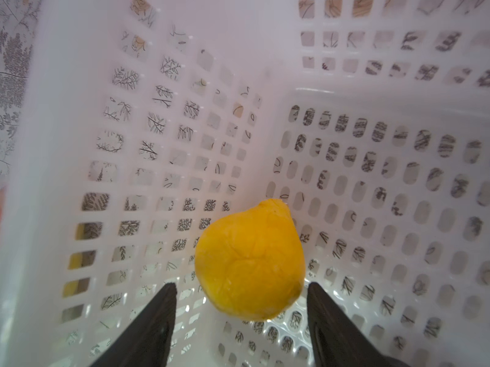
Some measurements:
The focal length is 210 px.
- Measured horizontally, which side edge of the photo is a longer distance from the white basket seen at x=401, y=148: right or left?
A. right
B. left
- B.
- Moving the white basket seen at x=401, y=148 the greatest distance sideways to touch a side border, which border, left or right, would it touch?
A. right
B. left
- B.
